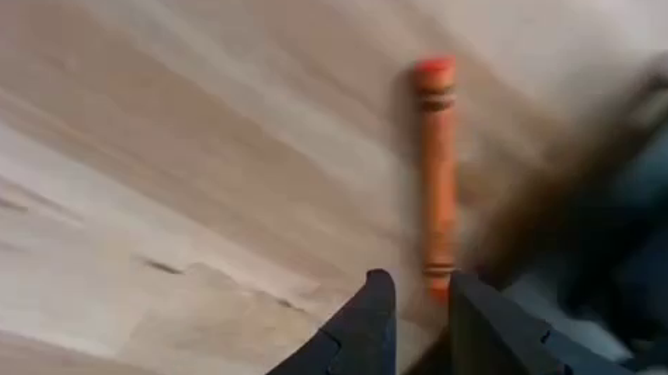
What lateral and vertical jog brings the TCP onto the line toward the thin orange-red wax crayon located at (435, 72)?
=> right: 0.3 cm, up: 4.8 cm
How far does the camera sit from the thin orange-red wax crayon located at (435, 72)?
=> 12.3 cm
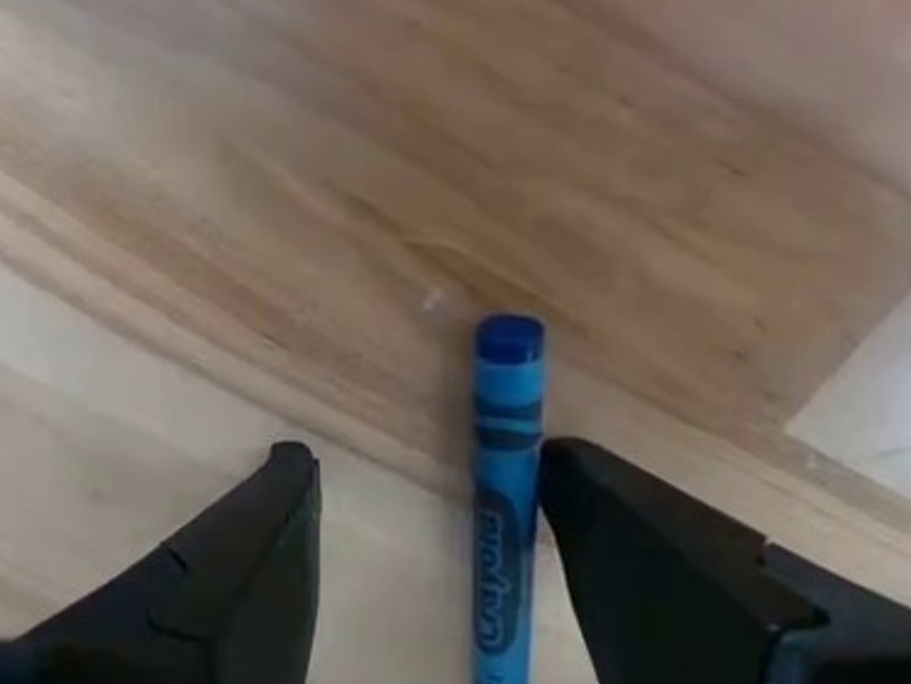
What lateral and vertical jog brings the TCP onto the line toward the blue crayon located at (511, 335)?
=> right: 0.5 cm, up: 2.3 cm
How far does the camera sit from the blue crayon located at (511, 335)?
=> 9.3 cm
